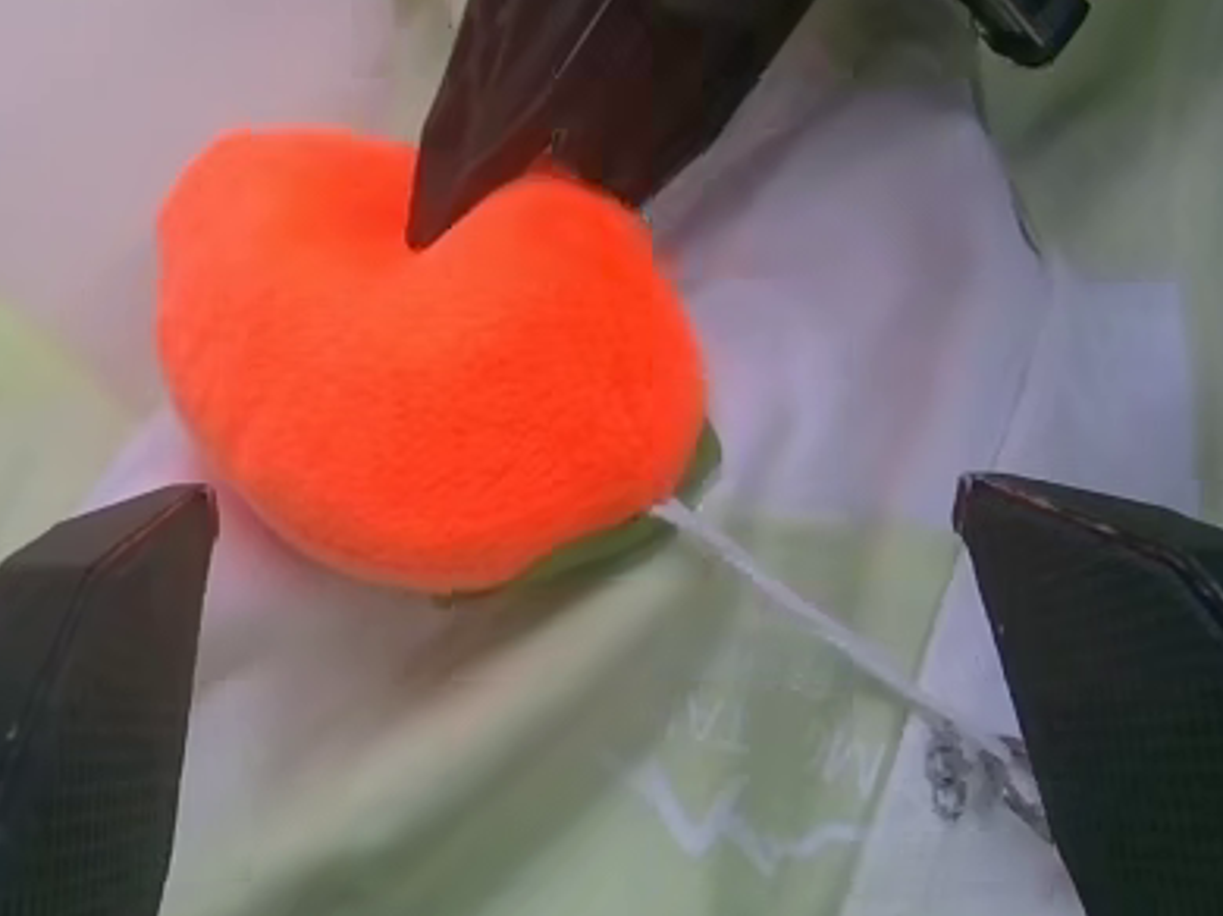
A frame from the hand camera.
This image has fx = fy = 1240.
The fuzzy orange ball: how wide? Measure in centimetres.
5 centimeters.

Measure the fuzzy orange ball for me, longest side. Measure in centimetres.
7 centimeters.

Tell me the distance from the viewpoint to the fuzzy orange ball. Measure in centimetres.
16 centimeters.

